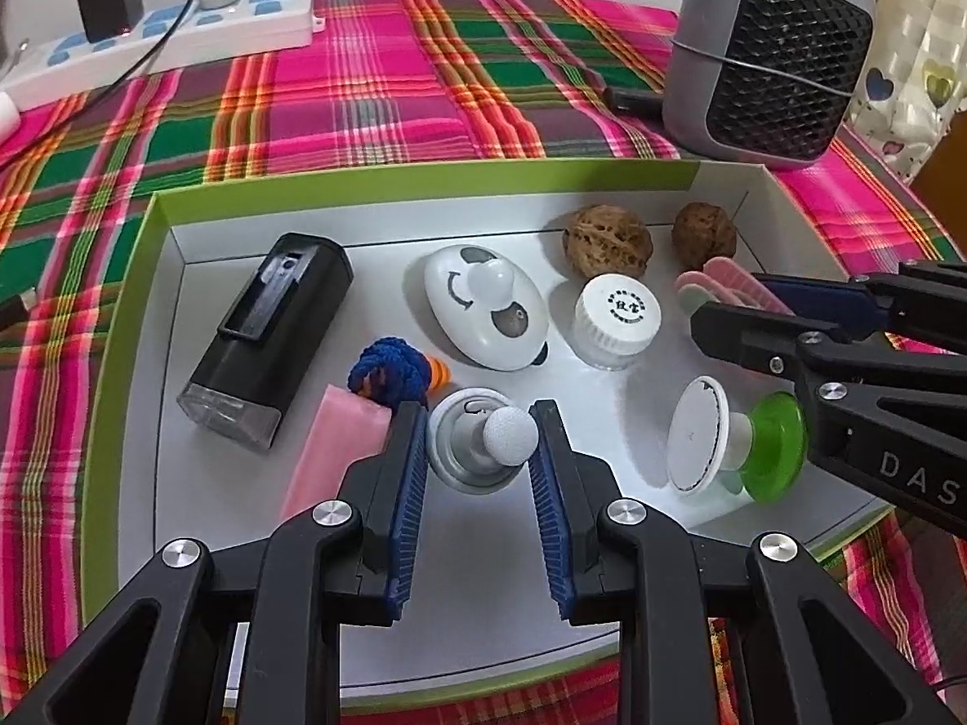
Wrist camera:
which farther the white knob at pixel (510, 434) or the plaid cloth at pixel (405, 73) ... the plaid cloth
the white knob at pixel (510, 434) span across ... 0.5 in
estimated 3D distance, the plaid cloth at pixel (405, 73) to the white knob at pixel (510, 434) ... 9.3 in
